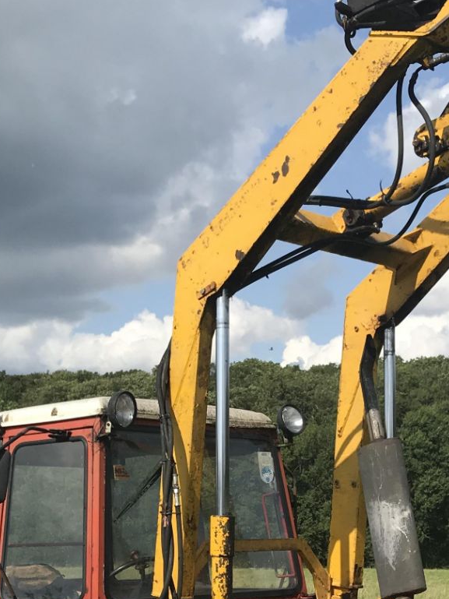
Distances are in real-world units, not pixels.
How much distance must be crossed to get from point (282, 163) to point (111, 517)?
1593mm

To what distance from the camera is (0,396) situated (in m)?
50.2

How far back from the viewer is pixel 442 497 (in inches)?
1670

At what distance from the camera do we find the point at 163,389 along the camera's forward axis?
13.9 ft

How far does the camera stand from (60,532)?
4.61 m

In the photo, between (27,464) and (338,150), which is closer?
(338,150)

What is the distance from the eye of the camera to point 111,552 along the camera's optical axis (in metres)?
4.39

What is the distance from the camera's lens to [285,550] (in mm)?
4912

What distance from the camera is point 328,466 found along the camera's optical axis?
6.99 m

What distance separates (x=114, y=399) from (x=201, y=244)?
0.70 metres

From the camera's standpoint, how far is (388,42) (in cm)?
385

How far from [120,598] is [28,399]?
150 feet

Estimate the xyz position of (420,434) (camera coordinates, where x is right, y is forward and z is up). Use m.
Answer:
(8.02, 44.09, -5.50)

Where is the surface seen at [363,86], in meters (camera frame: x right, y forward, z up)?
(0.47, 3.86, 0.71)

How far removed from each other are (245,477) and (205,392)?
1.10 m

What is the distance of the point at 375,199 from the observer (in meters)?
4.49

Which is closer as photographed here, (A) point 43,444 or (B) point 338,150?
(B) point 338,150

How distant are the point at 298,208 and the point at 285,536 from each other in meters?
1.95

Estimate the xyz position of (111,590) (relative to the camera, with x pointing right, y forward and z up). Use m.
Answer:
(-0.47, 4.35, -1.19)

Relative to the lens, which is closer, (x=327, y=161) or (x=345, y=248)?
(x=327, y=161)

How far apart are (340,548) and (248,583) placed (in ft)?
1.49
